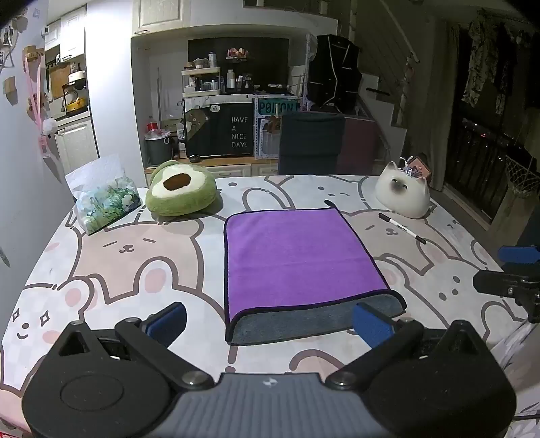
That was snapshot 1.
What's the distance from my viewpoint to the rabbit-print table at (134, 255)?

481 millimetres or so.

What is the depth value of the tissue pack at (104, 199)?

Close to 538 millimetres.

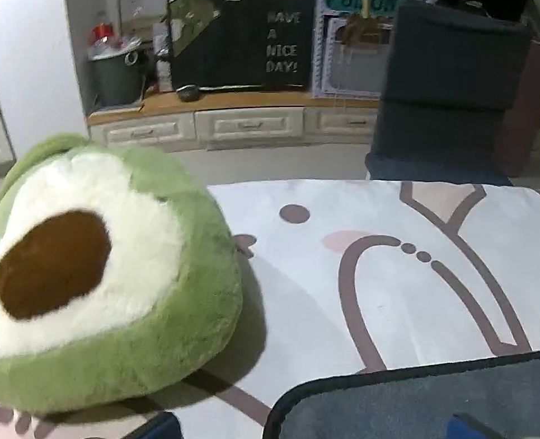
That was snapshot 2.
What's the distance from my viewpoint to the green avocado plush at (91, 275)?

I'd estimate 180 millimetres.

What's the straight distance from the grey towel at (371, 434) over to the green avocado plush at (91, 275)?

161 millimetres

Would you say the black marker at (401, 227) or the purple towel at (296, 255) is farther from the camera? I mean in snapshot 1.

The black marker is farther.

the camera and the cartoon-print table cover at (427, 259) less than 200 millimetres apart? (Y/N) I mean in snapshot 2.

N

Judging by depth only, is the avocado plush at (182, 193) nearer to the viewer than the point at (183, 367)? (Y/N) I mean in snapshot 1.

N

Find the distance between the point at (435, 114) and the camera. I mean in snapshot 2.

Approximately 1000 millimetres.

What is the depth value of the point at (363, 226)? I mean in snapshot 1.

598 millimetres or so.

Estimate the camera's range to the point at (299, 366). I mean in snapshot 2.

About 234 millimetres.

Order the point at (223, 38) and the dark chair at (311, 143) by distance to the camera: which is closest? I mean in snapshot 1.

The dark chair at (311, 143) is nearer.

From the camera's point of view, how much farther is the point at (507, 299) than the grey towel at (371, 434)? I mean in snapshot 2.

Looks like 84 millimetres.

